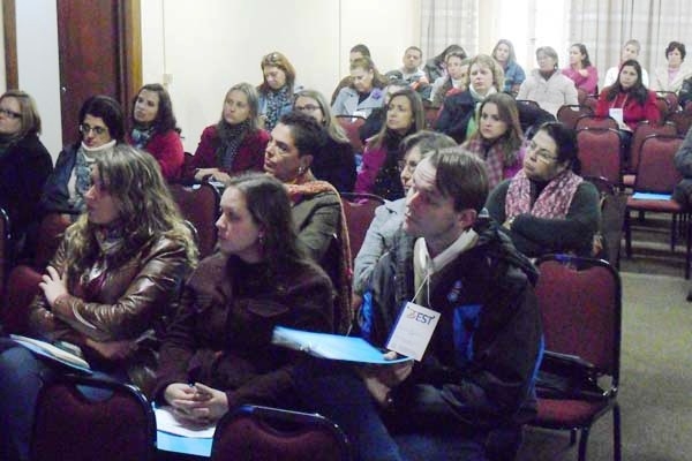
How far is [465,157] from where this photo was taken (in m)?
2.26

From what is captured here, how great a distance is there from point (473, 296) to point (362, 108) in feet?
19.6

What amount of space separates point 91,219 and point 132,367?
0.47 meters

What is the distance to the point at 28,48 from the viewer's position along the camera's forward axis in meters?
6.16

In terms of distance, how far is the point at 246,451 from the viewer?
6.43ft

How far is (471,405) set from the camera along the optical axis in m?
2.15

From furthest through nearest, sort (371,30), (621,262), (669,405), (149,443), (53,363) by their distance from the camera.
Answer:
(371,30), (621,262), (669,405), (53,363), (149,443)

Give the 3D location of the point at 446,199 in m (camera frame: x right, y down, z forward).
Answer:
(0.24, -0.07, 2.23)

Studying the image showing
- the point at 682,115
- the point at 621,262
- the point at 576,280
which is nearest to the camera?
the point at 576,280

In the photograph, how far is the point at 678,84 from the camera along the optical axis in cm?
1023

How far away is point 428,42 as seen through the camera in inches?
458

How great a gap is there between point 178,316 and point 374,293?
534 mm

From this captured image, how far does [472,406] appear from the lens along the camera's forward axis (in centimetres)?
215

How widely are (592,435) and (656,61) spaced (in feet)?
28.4

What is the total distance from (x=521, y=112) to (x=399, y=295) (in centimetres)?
393

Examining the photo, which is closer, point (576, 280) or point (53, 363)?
point (53, 363)

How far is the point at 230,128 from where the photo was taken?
530 cm

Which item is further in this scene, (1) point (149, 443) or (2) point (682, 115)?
(2) point (682, 115)

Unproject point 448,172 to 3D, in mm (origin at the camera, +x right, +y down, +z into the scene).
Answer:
(241, -138, 2234)

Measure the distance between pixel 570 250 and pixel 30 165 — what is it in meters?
2.63

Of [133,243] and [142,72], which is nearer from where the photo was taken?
[133,243]

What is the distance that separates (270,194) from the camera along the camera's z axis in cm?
250

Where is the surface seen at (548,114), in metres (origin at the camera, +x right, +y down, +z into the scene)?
(1.30, -0.74, 6.06)
